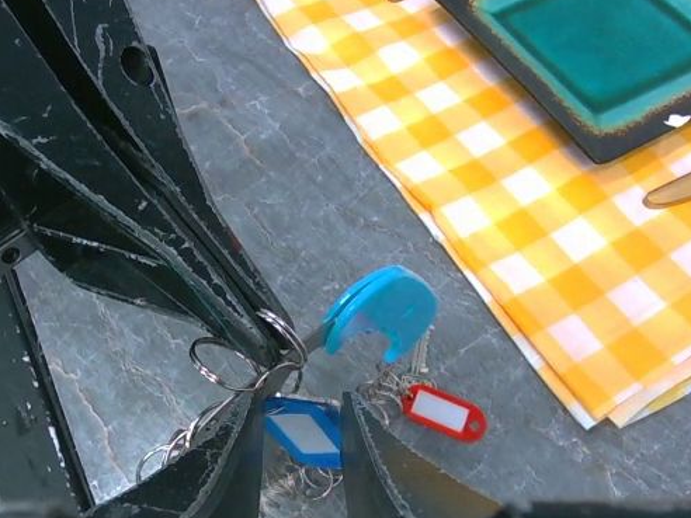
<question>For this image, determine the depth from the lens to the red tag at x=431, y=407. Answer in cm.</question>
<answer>Approximately 29.2 cm</answer>
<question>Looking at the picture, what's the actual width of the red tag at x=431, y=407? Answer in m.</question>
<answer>Approximately 0.020 m</answer>
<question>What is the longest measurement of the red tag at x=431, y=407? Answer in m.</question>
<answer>Approximately 0.047 m</answer>
